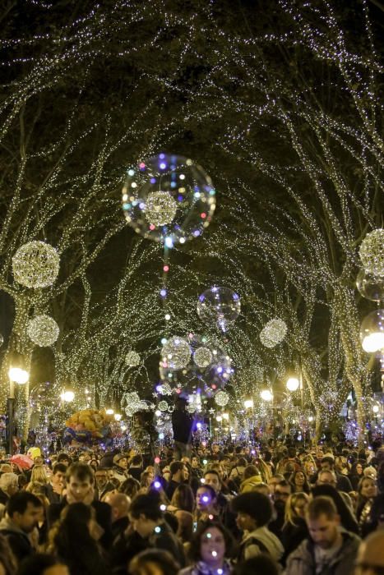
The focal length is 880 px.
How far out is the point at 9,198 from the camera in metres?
23.4

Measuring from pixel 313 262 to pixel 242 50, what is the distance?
11.1 metres

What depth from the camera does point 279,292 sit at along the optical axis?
1449 inches

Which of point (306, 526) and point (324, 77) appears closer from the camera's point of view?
point (306, 526)

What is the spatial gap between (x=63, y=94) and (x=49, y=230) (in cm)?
1156

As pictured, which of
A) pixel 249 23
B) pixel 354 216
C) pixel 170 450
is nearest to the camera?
pixel 249 23

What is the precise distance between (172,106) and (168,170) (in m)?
9.74

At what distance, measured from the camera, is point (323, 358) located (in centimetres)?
5281

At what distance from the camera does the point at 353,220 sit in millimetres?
27500

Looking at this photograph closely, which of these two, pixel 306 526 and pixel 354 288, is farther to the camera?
pixel 354 288

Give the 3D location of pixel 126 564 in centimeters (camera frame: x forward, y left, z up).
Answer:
(536, 40, -169)

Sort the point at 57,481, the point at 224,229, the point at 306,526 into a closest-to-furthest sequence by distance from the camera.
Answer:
the point at 306,526 < the point at 57,481 < the point at 224,229

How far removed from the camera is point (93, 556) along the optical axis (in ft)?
17.8

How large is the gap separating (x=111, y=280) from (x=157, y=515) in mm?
37176

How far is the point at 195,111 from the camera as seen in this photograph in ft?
71.3

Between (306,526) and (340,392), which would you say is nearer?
(306,526)

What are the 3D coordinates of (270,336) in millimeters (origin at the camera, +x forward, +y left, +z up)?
(29797, -2678, -1660)

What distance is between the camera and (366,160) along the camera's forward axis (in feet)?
68.6

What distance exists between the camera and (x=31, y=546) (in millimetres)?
6633

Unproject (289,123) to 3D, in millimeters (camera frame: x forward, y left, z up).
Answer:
(19266, -2147, 3599)

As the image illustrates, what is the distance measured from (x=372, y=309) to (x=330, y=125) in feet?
60.4

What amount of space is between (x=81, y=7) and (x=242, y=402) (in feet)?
142

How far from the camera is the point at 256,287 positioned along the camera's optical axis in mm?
44031
